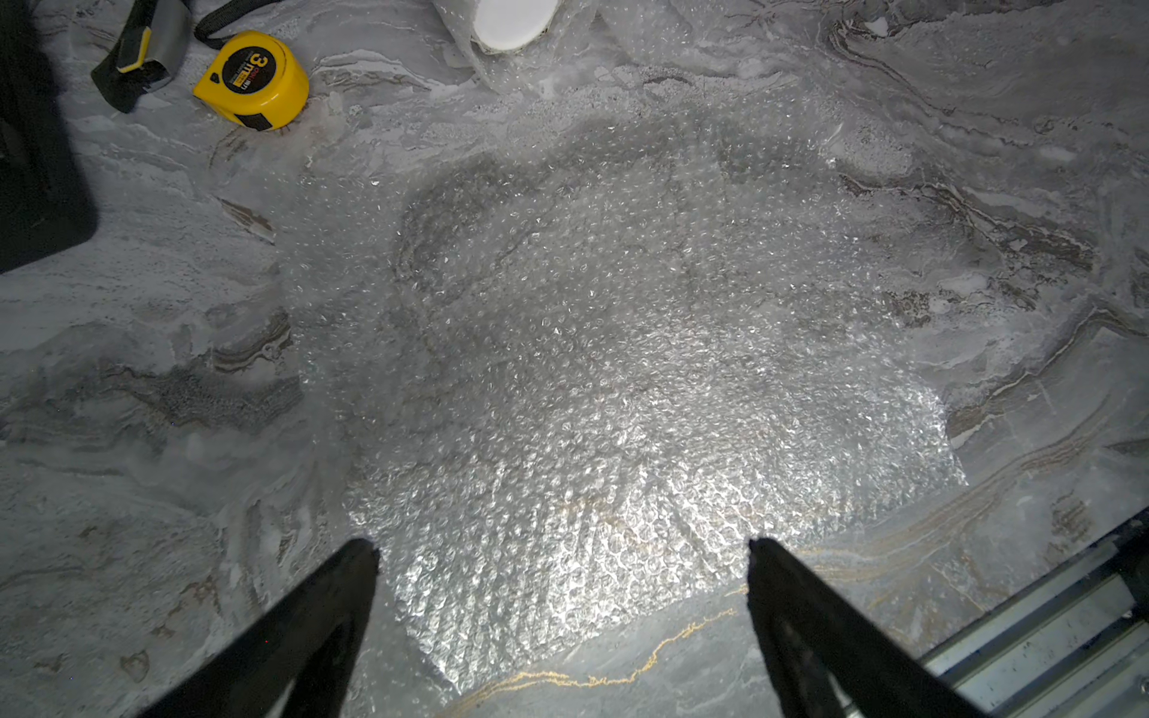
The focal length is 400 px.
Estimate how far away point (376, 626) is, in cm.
23.3
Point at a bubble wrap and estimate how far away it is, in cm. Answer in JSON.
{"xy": [596, 327], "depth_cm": 27.6}
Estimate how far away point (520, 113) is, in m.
0.304
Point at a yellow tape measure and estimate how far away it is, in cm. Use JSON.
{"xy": [253, 85], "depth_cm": 26.4}
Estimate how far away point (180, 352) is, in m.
0.255
